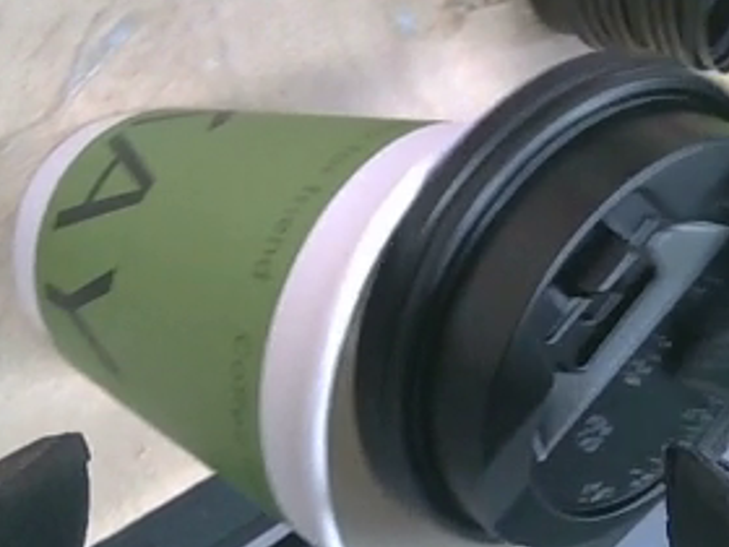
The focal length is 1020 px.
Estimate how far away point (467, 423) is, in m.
0.144
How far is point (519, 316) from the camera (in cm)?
13.8
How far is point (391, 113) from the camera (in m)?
0.302
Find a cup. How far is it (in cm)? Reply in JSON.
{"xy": [199, 246], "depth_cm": 17.0}
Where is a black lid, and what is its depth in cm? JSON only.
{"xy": [594, 217], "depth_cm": 14.1}
